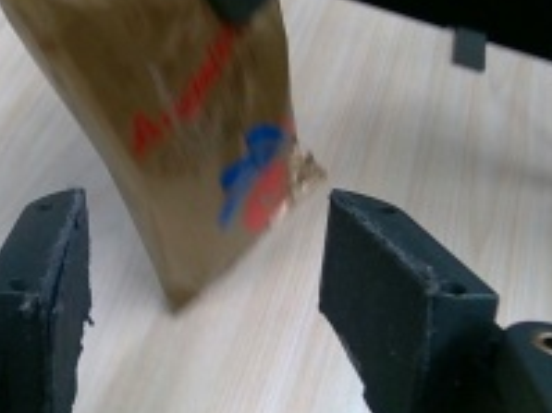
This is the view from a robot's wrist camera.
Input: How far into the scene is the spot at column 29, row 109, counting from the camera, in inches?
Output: 12.2
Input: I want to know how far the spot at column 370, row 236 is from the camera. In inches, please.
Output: 3.6
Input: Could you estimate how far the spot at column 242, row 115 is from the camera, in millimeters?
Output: 219
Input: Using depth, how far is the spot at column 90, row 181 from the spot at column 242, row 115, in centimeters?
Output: 10.8
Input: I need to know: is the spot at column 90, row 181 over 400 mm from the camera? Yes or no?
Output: no
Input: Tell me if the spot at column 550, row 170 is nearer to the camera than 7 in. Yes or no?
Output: no
